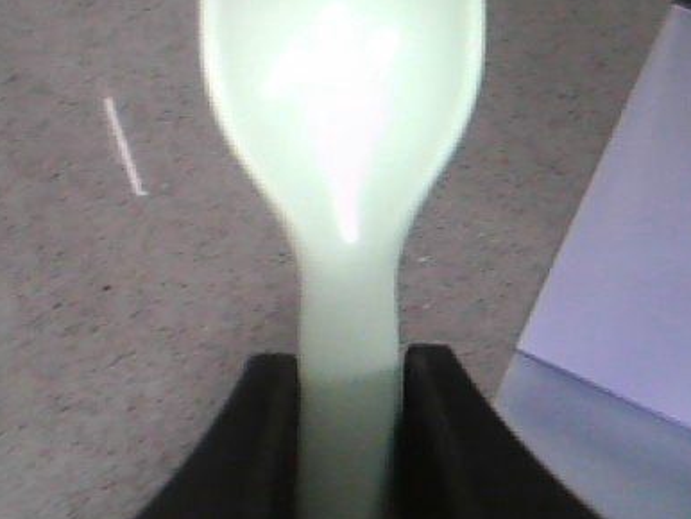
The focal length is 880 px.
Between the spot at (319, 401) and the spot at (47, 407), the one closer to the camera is the spot at (319, 401).
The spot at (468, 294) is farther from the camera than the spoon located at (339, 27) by 365 millimetres.
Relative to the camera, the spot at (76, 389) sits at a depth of 466 millimetres.
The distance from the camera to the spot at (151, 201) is 531 millimetres.
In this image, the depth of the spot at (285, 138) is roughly 135 millimetres.
